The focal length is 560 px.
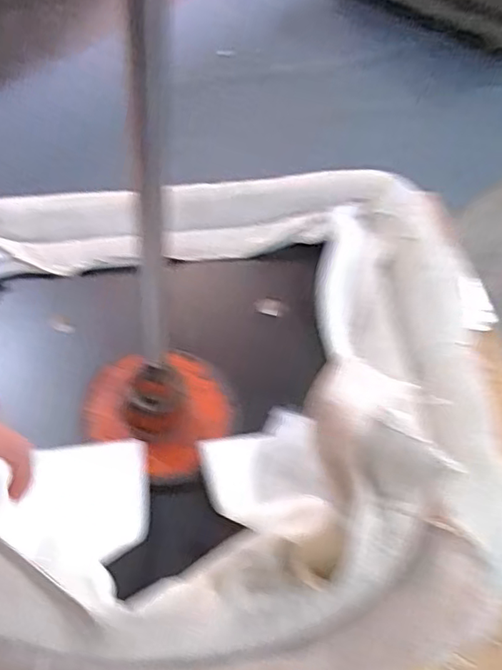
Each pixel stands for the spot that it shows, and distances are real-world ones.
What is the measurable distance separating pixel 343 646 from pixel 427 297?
357 millimetres

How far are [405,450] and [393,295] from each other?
9.23 inches

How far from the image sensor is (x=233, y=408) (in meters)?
0.523

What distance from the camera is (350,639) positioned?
389mm

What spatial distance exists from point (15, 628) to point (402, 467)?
0.306m

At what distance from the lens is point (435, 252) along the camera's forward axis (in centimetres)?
65.4

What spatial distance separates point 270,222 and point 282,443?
29.2 centimetres

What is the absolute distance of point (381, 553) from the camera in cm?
45.2

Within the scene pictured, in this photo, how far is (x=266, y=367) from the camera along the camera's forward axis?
584mm

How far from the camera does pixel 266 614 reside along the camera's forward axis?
402 mm

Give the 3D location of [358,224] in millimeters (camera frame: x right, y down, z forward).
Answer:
(103, -105, 677)

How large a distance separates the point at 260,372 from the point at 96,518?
23.7 cm

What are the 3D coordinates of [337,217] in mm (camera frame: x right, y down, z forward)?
(80, -111, 666)

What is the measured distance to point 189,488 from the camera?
46.9cm

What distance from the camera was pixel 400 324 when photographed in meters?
0.604

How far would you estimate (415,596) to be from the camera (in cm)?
41.6

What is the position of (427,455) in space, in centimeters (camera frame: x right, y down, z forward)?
(12.3, 9.3, 42.9)
